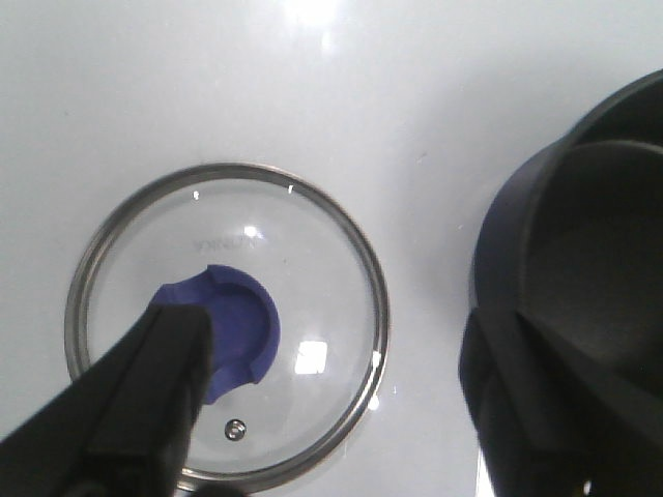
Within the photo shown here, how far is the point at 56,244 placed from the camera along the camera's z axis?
0.28 metres

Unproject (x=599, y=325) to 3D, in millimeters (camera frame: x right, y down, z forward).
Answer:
(142, 53, 272)

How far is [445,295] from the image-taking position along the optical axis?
0.916ft

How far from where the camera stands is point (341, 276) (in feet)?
0.92

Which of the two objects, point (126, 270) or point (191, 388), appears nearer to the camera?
point (191, 388)

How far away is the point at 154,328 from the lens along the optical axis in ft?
0.32

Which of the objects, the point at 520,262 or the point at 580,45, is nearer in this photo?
the point at 520,262

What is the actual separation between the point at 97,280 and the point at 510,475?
10.02 inches

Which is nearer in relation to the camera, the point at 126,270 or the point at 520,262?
the point at 520,262

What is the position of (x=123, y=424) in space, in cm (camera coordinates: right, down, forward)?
(-3.0, 2.9, 7.4)

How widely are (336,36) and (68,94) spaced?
0.15 metres

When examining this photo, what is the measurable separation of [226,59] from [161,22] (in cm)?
4.3

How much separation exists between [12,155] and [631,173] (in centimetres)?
34.0

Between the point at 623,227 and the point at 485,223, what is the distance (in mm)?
74

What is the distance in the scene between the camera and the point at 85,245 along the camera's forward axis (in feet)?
0.93

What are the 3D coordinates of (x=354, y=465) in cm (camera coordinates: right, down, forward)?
(1.2, 12.8, 27.2)

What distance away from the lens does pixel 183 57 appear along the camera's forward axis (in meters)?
0.29

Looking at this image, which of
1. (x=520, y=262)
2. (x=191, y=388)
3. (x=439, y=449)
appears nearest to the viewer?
(x=191, y=388)

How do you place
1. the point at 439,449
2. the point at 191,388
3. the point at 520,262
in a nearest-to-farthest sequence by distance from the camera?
the point at 191,388 < the point at 520,262 < the point at 439,449

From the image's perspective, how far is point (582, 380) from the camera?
0.262ft

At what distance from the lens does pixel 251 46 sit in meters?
0.29

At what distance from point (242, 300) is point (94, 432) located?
0.511 ft

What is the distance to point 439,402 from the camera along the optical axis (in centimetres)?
27.4
